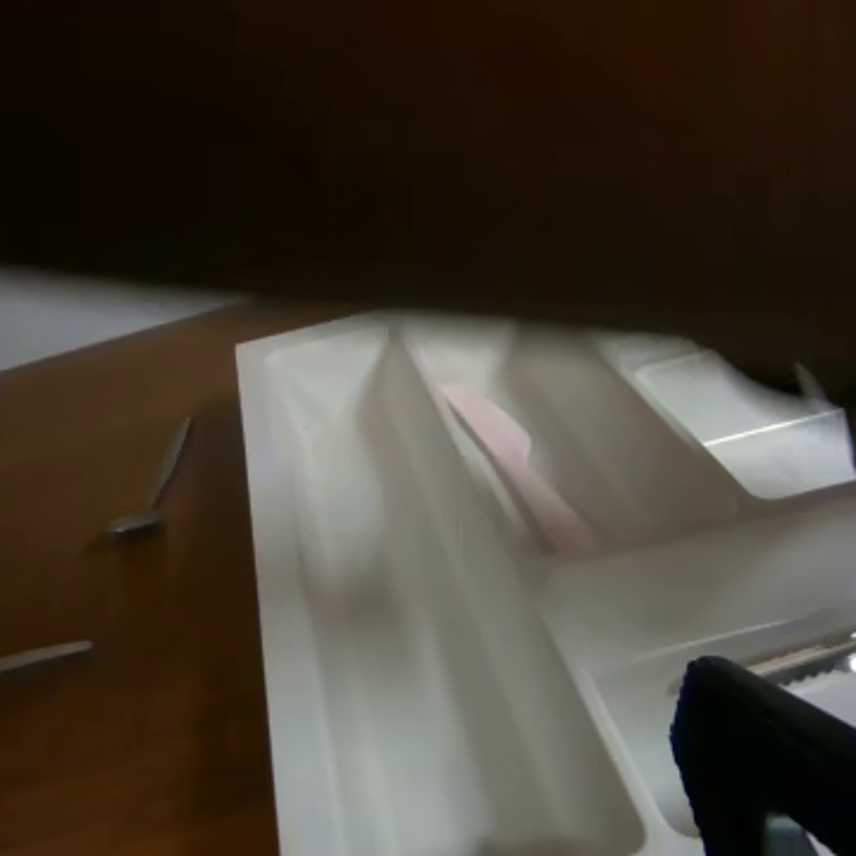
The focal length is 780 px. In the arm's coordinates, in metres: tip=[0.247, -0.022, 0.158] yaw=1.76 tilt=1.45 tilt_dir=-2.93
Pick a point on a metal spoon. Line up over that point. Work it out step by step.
Metal spoon: at (146, 520)
Where the gripper would land: below the picture
Offset right in the picture ≈ -0.128 m
Offset up in the picture ≈ 0.258 m
Picture right, in the arm's axes = (cos(yaw), sin(yaw)) = (cos(1.76), sin(1.76)) = (-0.188, 0.982)
Picture up, in the arm's axes = (-sin(yaw), cos(yaw)) = (-0.982, -0.188)
Move = offset right × picture right + offset up × picture up = -0.128 × (-0.188, 0.982) + 0.258 × (-0.982, -0.188) = (-0.229, -0.174) m
Target = tip + move = (0.247, -0.022) + (-0.229, -0.174) = (0.018, -0.196) m
Distance to move = √((-0.229)² + (-0.174)²) = 0.288 m
Lined up already (within 0.02 m)? 0.288 ≥ 0.02, so no
